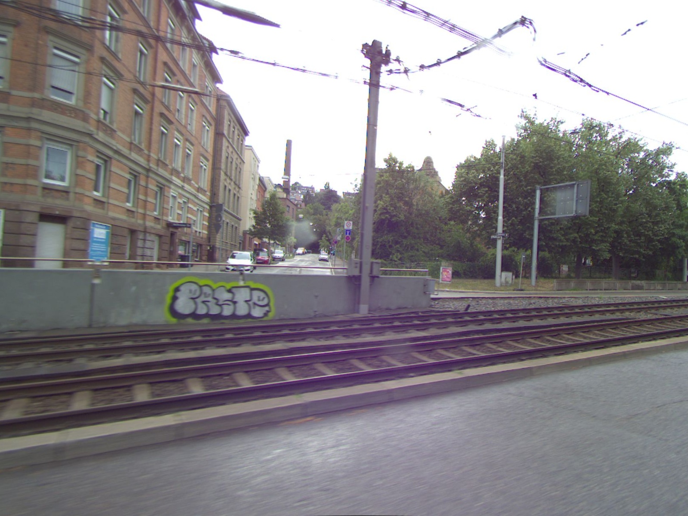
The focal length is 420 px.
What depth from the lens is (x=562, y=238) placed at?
33460 millimetres

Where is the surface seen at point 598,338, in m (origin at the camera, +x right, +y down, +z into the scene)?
(5.36, 1.63, 8.62)

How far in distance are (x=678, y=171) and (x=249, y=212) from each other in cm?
5206

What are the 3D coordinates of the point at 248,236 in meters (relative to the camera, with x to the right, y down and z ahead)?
(-13.49, -2.92, 60.96)

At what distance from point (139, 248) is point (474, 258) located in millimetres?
27037

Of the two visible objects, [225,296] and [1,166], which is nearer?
[225,296]

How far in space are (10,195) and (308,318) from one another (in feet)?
47.7

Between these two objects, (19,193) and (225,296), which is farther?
(19,193)

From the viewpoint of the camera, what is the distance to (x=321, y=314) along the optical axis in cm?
1214

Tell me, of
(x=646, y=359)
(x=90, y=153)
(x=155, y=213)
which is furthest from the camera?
(x=155, y=213)

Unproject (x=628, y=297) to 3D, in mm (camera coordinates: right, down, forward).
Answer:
(12660, 1681, 18221)

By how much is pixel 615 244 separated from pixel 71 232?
4335cm

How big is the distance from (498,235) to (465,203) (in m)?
4.10

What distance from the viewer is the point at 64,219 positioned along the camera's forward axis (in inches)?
735

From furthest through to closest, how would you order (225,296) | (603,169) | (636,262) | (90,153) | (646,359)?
(636,262)
(603,169)
(90,153)
(225,296)
(646,359)

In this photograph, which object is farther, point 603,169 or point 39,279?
point 603,169

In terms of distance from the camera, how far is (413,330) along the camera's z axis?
30.1ft

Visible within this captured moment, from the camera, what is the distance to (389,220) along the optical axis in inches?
1443

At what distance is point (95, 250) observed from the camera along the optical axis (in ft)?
67.4

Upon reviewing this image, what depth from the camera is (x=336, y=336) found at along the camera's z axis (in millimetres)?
8793

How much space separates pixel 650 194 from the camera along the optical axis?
3694cm

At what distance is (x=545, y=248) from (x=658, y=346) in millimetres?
28398

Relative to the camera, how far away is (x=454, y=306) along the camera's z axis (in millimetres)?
13729
